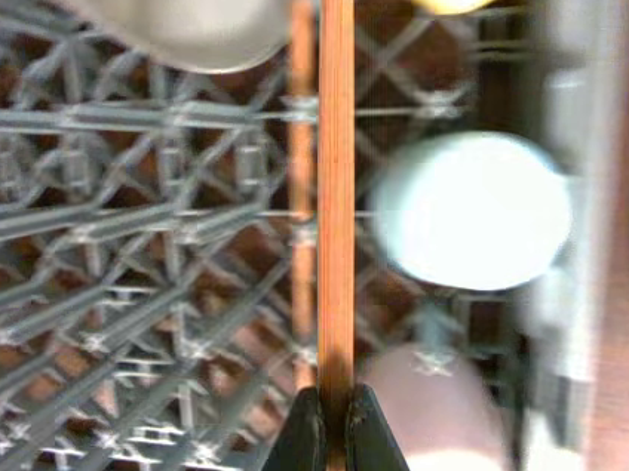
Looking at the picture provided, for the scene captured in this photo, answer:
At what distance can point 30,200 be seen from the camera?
321mm

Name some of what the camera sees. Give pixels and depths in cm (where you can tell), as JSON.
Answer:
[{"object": "thin wooden chopstick", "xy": [338, 196], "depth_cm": 9.2}, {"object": "grey-green plate", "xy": [186, 3]}]

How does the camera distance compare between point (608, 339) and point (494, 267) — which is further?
point (608, 339)

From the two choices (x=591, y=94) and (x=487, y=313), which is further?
(x=487, y=313)

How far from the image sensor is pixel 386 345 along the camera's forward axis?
285 mm

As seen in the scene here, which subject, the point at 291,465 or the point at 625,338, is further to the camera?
the point at 625,338

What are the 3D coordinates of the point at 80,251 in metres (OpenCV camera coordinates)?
(-0.153, 0.010, 0.324)

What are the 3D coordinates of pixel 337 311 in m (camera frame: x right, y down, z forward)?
(0.005, 0.015, 0.093)

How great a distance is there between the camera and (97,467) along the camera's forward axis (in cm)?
30.5

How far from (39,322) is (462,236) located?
0.231 m

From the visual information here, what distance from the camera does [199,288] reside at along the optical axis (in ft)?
1.051

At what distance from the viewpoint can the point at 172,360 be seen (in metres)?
0.315

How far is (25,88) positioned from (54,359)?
18.1 cm

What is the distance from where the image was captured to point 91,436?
35.5cm

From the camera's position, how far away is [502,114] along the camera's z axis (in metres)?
0.253

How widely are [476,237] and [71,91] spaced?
257 millimetres

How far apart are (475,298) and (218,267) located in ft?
0.493

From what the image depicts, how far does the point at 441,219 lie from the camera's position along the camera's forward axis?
17.0 cm
